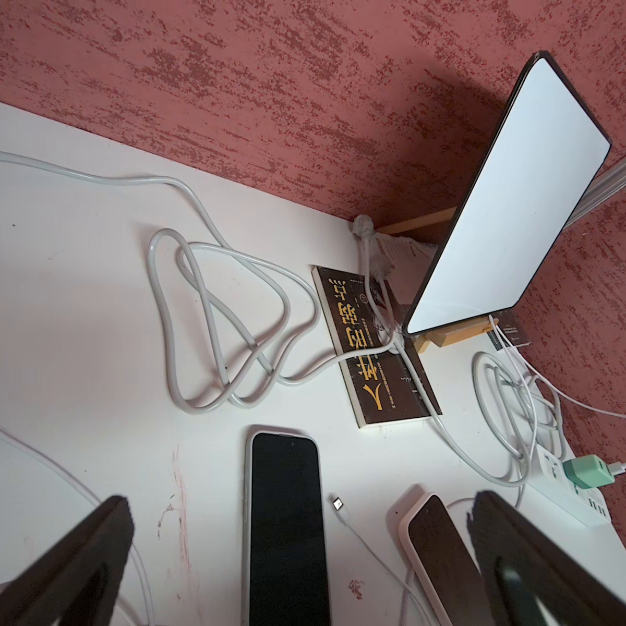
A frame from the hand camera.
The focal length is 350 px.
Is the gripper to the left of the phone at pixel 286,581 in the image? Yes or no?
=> No.
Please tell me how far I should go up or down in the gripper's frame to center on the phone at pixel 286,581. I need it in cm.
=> 20.8 cm down.
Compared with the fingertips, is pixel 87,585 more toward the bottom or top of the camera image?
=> Bottom.
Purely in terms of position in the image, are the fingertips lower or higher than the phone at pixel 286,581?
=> Higher.
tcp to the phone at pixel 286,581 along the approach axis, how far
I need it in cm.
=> 9.0 cm.
